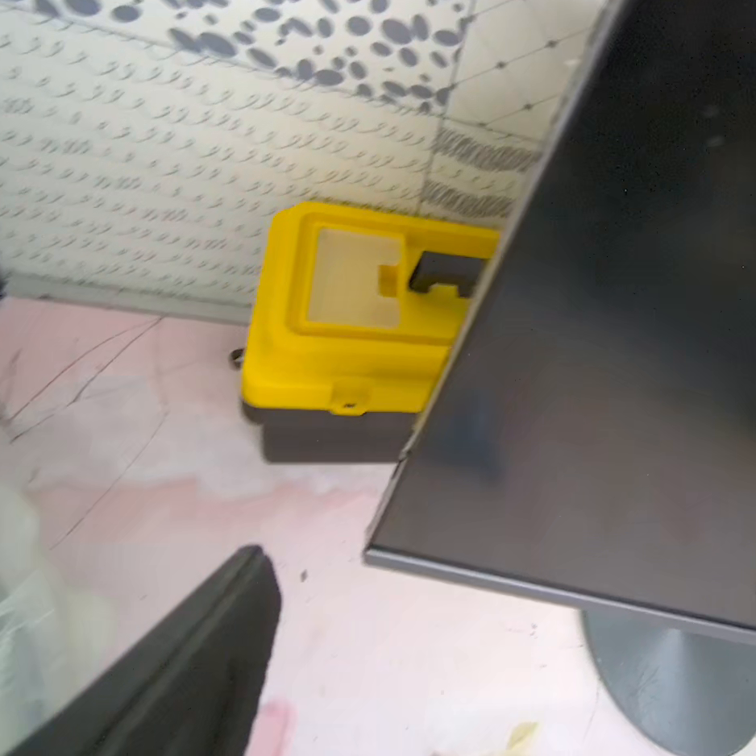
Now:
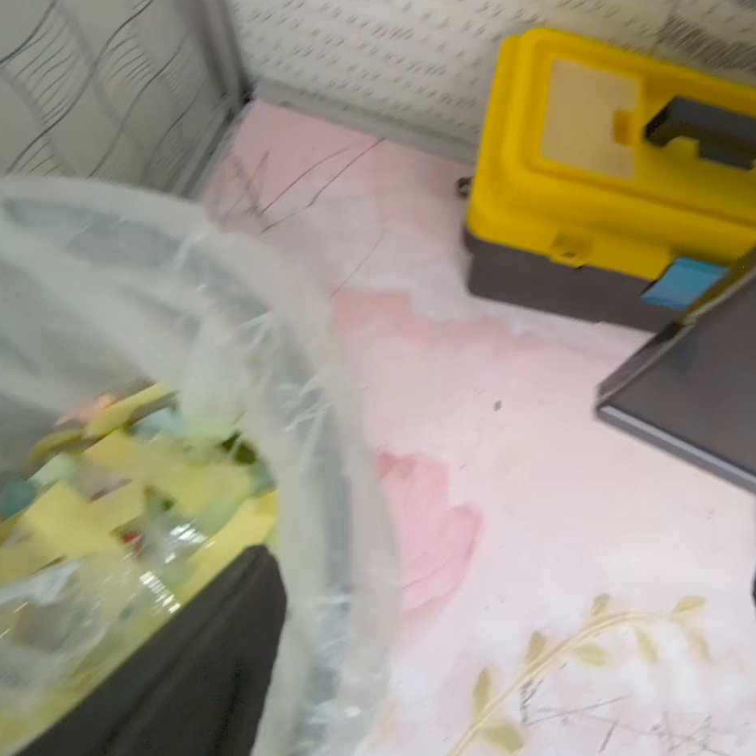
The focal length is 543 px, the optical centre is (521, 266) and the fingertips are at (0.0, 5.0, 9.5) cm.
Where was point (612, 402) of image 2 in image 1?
[374, 543]
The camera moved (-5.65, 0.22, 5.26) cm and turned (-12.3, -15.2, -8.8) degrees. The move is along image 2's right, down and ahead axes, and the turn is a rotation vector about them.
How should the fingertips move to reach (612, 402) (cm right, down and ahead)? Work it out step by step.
Match in image 1: (374, 543)
Lens distortion: small
Corrected for the turn = (374, 543) rotated by (12.3, 15.2, 8.8) degrees = (499, 389)
Disparity in x = 499 - 612 = -113 px
Pixels from centre = 499 - 521 = -22 px
Depth = (focal length · move right - pixels from centre · move ahead) / disparity = (543 · (-5.65) - (-22) · 5.26) / (-113) = (-3067.95 - (-115.72)) / (-113) = -2952.23 / (-113) = 26.1 cm
Right of the camera ≈ 4.4 cm
Down from the camera ≈ 6.1 cm
From the fingertips = (right, down, depth) - fingertips = (4.4, 6.1, 26.1) - (0.0, 5.0, 9.5) = (4.4, 1.1, 16.6) cm
Between the fingers? no
